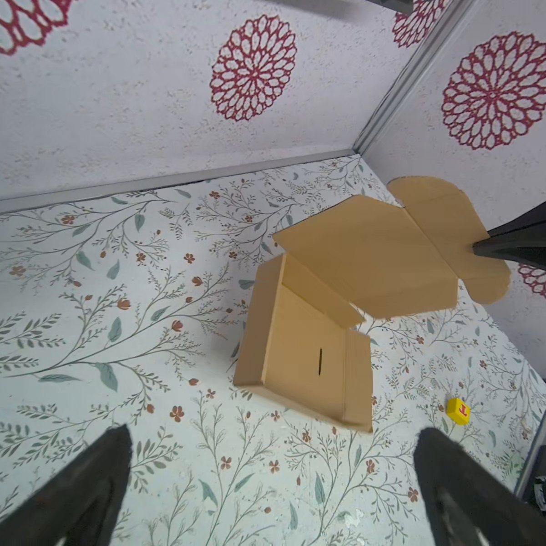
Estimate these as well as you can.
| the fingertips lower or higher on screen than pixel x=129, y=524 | Higher. |
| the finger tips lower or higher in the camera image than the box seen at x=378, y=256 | Lower. |
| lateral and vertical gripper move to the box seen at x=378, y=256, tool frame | 111mm right / 52mm down. |
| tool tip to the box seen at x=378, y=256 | 273mm. |
